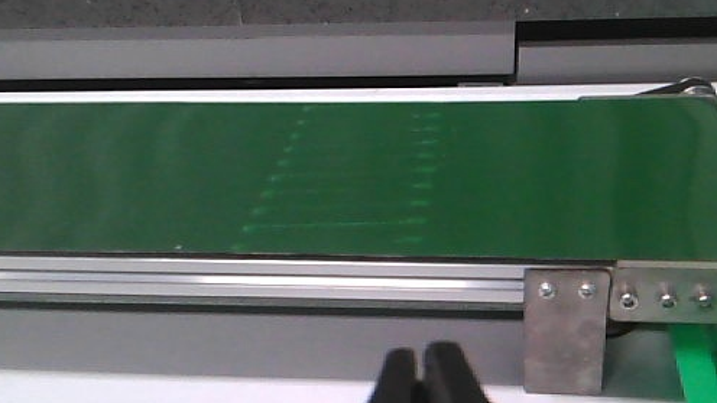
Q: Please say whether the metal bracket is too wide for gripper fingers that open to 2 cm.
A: yes
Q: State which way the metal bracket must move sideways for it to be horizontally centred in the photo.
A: left
